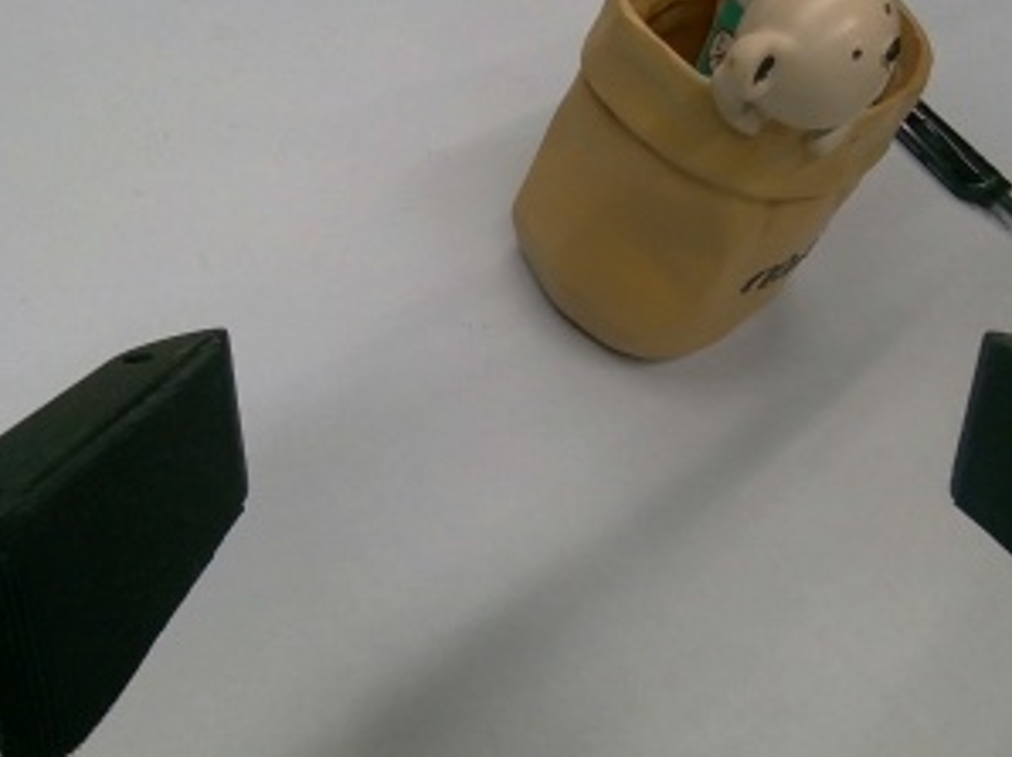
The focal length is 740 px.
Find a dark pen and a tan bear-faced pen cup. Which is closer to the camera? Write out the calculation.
Dark pen: at (949, 154), depth ≈ 26.3 cm
Tan bear-faced pen cup: at (677, 205), depth ≈ 15.4 cm
Depths: 15.4 < 26.3
Closer: tan bear-faced pen cup
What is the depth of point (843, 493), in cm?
18.6
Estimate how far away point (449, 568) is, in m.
0.156
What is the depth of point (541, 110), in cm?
24.5
